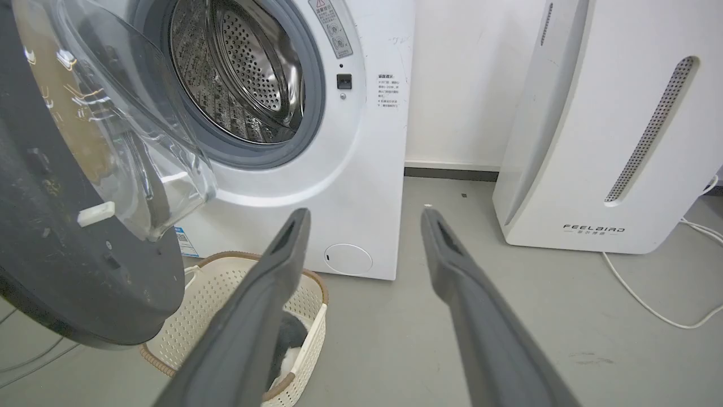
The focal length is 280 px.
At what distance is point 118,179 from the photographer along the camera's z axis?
21.1 cm

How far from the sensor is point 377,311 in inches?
24.79

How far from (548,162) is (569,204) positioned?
132 millimetres

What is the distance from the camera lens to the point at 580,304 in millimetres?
611

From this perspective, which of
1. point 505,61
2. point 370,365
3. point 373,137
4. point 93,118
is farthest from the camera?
point 505,61

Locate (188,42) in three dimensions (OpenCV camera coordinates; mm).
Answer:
(-346, -319, 549)

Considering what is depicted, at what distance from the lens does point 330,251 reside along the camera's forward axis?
624 mm

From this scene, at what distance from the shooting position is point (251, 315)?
0.07 m

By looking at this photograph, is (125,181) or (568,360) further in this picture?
(568,360)

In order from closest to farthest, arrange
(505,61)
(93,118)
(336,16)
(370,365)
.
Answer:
(93,118) → (336,16) → (370,365) → (505,61)

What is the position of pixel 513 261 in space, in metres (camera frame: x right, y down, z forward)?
(0.407, 0.163, 0.722)

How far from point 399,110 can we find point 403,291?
0.44 m

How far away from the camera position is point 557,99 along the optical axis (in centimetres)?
53.1

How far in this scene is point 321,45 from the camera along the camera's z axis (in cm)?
39.0

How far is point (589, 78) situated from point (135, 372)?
3.350ft

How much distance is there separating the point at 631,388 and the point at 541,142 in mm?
497

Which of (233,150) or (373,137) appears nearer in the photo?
(373,137)

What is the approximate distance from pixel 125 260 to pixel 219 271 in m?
0.43

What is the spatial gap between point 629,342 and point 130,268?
2.734 feet

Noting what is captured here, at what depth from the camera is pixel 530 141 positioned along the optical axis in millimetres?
624

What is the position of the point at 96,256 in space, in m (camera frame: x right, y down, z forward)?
(-0.167, 0.036, 0.170)

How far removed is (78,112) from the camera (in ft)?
0.62

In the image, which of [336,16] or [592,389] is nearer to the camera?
[336,16]
